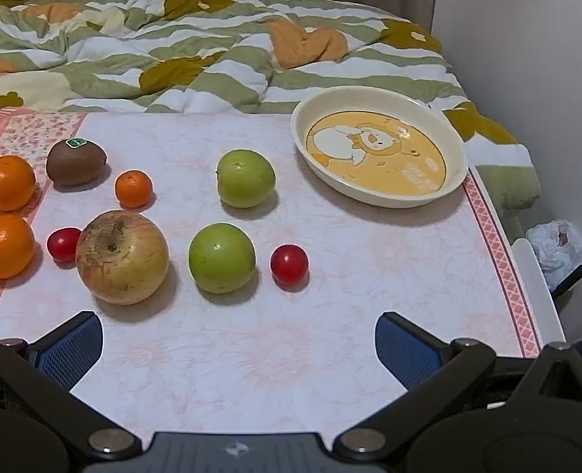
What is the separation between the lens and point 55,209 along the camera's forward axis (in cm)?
37.6

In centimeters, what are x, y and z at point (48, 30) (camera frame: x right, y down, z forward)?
(-65.1, -56.5, 94.3)

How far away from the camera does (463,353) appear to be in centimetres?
8.8

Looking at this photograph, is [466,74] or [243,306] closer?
[243,306]

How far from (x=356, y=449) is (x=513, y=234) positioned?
2.646 feet

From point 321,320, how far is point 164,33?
0.976 meters

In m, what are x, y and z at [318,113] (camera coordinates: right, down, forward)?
(0.035, -0.144, 0.495)

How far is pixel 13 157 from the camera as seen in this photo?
356 mm

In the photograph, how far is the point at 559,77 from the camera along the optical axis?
0.781m

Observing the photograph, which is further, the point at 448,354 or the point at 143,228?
the point at 143,228

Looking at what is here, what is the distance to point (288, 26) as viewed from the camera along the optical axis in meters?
1.003

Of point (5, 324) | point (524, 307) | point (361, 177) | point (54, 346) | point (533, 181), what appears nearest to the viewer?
point (54, 346)

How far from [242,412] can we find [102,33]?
1.118 m

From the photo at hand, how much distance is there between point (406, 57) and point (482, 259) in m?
0.806

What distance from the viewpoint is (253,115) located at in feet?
1.657

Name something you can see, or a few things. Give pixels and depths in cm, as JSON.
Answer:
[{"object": "kiwi", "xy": [76, 163], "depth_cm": 38.0}, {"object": "large yellow-brown apple", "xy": [122, 256], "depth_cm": 28.7}, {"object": "yellow cartoon", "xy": [378, 145], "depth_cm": 48.2}, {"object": "green striped floral quilt", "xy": [126, 50], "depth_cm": 90.9}]

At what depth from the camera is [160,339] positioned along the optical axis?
308 mm

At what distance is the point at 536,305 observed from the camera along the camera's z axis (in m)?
0.335
